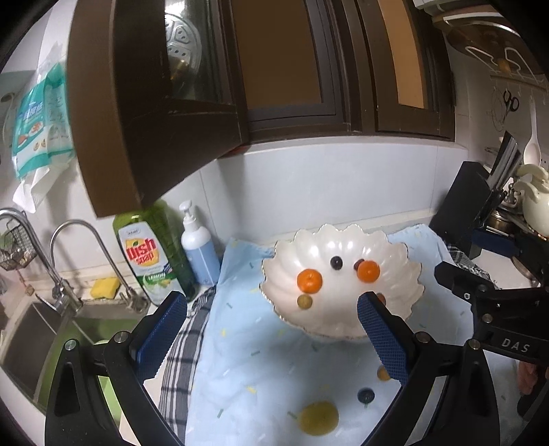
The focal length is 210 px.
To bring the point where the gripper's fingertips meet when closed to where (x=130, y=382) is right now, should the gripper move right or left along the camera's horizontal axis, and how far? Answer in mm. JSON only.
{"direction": "left", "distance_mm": 43}

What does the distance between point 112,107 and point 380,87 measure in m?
0.54

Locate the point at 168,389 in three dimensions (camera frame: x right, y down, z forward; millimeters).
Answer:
(-156, 236, 224)

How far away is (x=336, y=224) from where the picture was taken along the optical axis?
0.47 meters

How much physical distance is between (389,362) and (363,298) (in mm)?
40

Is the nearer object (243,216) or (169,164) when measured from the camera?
(169,164)

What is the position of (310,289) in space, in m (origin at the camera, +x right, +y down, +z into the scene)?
(0.066, 0.098, 0.355)

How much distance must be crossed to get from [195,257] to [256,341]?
0.619 ft

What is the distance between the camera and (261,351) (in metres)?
0.28

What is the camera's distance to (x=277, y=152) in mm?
374

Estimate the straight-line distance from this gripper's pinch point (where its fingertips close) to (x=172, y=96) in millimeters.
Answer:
168

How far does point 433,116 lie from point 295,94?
16.62 inches

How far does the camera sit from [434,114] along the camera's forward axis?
41.0 centimetres

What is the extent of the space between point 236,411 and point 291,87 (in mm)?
655

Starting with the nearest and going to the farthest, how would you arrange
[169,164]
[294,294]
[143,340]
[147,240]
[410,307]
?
[143,340] → [169,164] → [410,307] → [147,240] → [294,294]

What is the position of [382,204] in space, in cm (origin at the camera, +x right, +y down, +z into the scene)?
(26.7, -7.0, 45.9)

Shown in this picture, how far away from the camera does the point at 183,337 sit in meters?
0.31

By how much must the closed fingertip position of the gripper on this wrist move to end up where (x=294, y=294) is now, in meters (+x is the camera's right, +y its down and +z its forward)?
(0.041, 0.076, 0.237)

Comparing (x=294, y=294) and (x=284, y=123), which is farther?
(x=284, y=123)

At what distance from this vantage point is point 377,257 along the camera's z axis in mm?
389

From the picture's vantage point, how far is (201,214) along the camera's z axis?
41.6 centimetres

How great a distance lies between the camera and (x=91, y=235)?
1.295 ft

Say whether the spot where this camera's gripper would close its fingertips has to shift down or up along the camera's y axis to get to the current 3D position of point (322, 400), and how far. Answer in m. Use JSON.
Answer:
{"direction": "down", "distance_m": 0.181}

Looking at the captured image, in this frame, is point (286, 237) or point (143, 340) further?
point (286, 237)

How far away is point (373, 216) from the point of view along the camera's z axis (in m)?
0.47

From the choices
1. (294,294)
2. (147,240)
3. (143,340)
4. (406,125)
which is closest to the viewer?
(143,340)

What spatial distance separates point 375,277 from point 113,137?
0.42 meters
